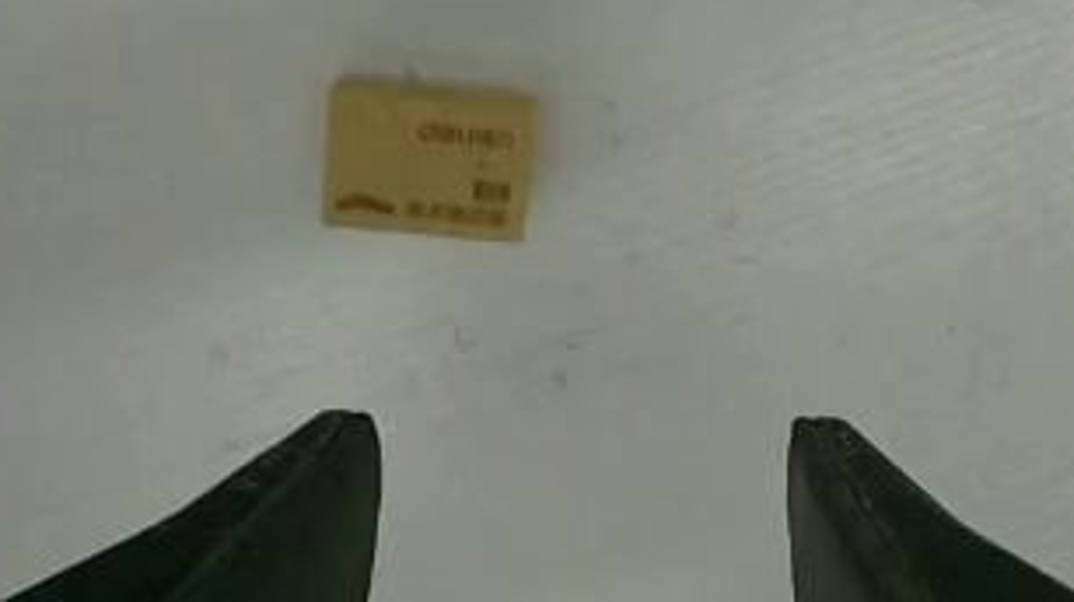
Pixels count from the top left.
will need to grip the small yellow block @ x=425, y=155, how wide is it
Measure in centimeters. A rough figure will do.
3 cm
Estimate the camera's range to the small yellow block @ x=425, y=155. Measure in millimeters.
215 mm
